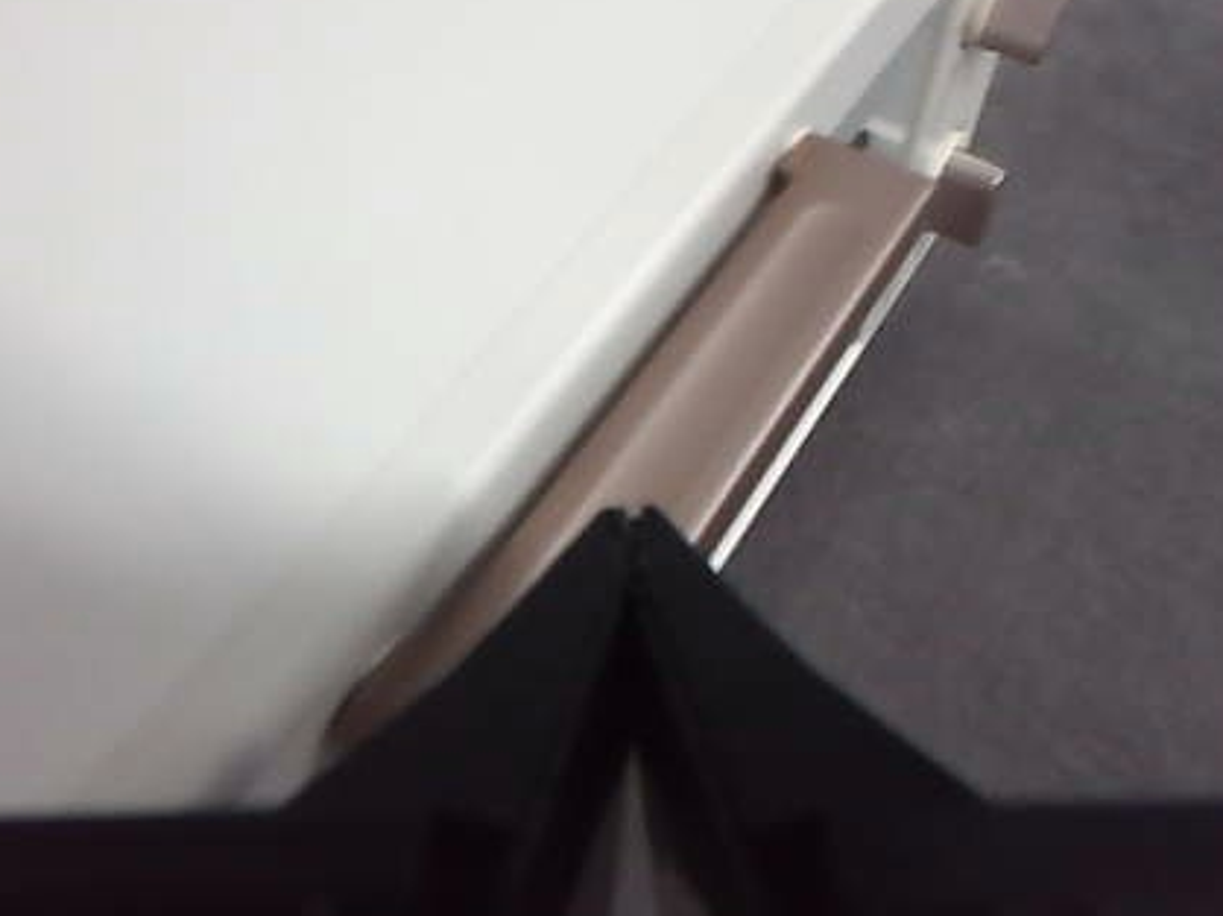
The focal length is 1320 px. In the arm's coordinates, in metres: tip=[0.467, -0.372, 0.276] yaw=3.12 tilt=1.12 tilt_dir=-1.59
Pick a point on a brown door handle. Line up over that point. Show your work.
Brown door handle: at (700, 417)
Spot straight below the gripper: (642, 791)
Gap right in the image ≈ 0.010 m
Gap up in the image ≈ 0.062 m
Image right, in the arm's axes = (cos(yaw), sin(yaw)) = (cos(3.12), sin(3.12)) = (-1.000, 0.022)
Image up, in the arm's axes = (-sin(yaw), cos(yaw)) = (-0.022, -1.000)
Move = gap right · image right + gap up · image up = 0.010 · (-1.000, 0.022) + 0.062 · (-0.022, -1.000) = (-0.011, -0.062) m
New position = tip + move = (0.467, -0.372) + (-0.011, -0.062) = (0.456, -0.434) m
Length of the move = √((-0.011)² + (-0.062)²) = 0.063 m
Already lined up (within 0.02 m)? 0.063 ≥ 0.02, so no
